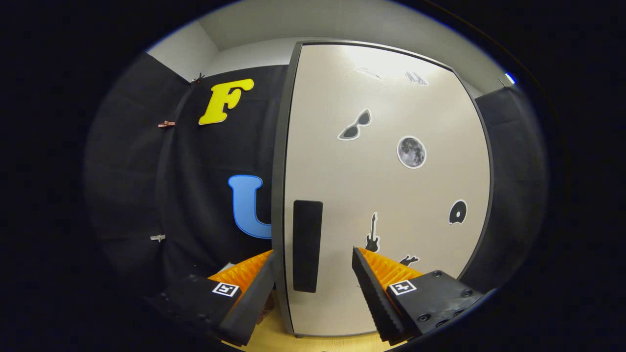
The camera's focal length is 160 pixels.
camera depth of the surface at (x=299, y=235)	18.2 centimetres.
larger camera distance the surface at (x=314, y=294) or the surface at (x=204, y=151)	The surface at (x=204, y=151).
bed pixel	No bed visible.
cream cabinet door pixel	(x=386, y=186)
